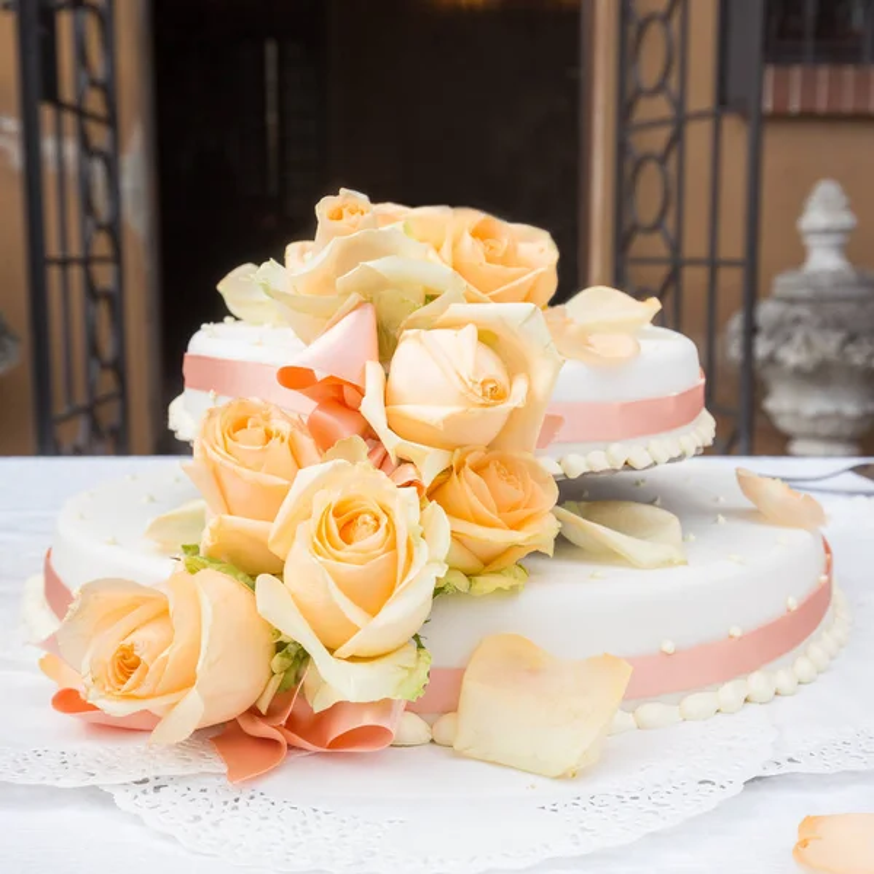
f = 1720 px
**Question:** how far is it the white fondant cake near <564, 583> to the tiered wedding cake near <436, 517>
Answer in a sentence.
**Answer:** distance from the white fondant cake near <564, 583> to the tiered wedding cake near <436, 517> is roughly 101 millimetres

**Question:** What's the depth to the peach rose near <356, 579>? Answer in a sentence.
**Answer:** The z-distance from the camera to the peach rose near <356, 579> is 719 millimetres.

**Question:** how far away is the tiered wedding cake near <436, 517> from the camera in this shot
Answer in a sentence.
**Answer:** From where the picture was taken, the tiered wedding cake near <436, 517> is about 740 millimetres away.

